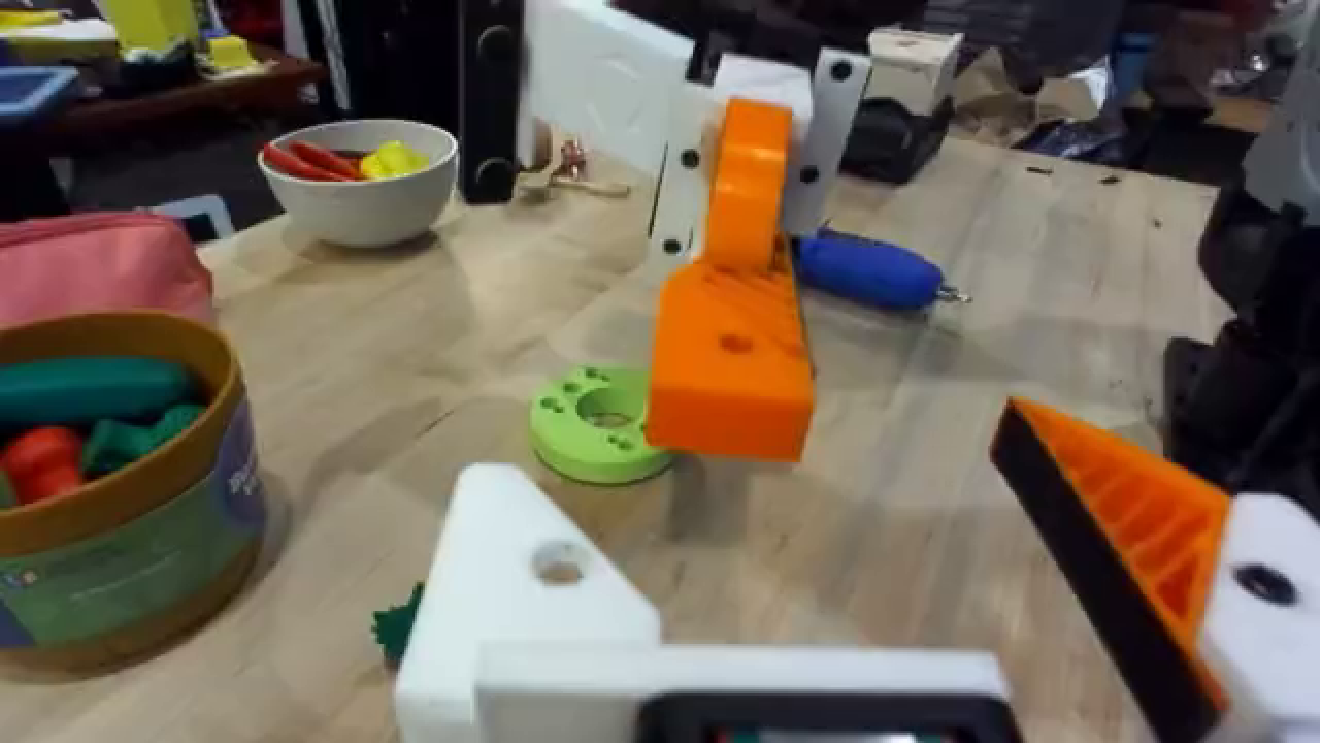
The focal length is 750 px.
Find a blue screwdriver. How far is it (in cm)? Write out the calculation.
Position in the image: (869, 269)
Endpoints: (871, 306), (887, 242)
Apparent size = √((887 − 871)² + (306 − 242)²) = 66 px
Actual size ≈ 4.8 cm
Distance from the camera = focal length × actual size / apparent size = 750 × 4.8 / 66 = 54.5 cm
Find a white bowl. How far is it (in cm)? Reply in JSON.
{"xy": [361, 186], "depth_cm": 54.3}
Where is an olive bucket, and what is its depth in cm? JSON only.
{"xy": [122, 558], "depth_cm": 27.7}
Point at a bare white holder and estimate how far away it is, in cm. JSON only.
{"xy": [541, 589], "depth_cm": 14.1}
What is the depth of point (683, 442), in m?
0.169
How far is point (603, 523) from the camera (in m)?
0.381
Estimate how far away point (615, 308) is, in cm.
55.2
